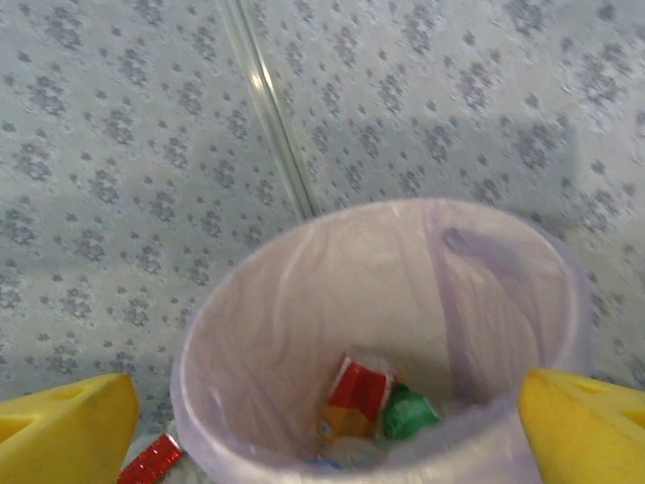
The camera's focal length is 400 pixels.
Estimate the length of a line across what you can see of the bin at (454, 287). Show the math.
True span: about 24.5 cm
Edges: (182, 341), (589, 341)
Span in pixels = 589 - 182 = 407 px
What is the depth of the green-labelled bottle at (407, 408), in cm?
41.7
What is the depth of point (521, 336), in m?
0.307
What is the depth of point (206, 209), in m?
0.661
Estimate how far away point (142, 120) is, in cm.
57.2
